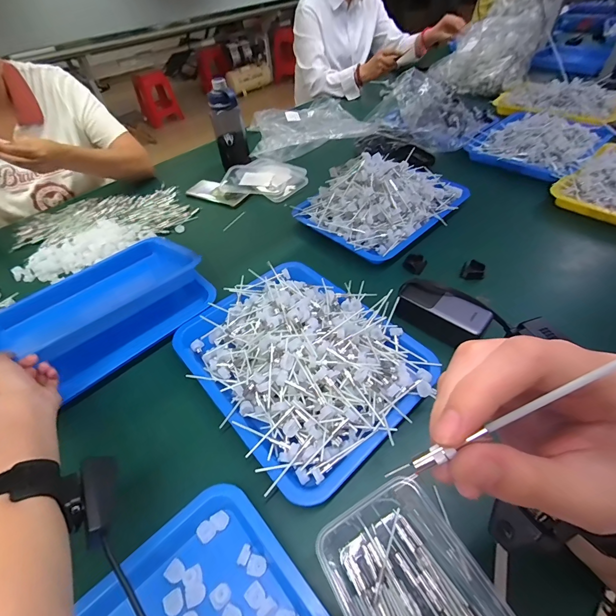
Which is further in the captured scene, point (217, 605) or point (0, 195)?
point (0, 195)

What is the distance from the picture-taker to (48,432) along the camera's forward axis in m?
0.313

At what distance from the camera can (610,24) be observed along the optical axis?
161.3 centimetres

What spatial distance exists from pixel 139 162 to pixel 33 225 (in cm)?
29.8

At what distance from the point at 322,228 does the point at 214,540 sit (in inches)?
21.02

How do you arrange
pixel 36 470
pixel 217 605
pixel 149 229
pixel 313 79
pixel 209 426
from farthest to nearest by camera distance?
pixel 313 79 → pixel 149 229 → pixel 209 426 → pixel 217 605 → pixel 36 470

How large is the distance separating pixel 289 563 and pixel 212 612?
0.084 metres

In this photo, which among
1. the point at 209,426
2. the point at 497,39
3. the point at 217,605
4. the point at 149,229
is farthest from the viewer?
the point at 497,39

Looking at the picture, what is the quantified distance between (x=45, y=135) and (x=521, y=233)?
1.164 m

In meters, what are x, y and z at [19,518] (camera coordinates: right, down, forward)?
(-0.199, 0.146, 0.225)

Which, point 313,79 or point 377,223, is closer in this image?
point 377,223

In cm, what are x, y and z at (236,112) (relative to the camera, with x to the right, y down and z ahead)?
(-18.8, -51.4, 85.2)

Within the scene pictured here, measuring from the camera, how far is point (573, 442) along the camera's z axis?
0.125 meters

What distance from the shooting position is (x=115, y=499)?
38.3 centimetres

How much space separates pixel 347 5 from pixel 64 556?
171.7 cm

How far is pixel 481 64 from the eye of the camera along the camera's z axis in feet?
3.797

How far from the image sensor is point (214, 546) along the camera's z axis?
34.1cm

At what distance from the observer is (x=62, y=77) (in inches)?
32.16

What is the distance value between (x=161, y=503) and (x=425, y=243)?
72.7 centimetres

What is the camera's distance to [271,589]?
1.035 ft

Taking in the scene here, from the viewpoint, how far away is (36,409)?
1.063 ft

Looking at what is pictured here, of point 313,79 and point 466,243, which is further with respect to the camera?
point 313,79

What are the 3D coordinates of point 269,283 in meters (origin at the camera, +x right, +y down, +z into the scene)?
(-0.064, -0.042, 0.545)
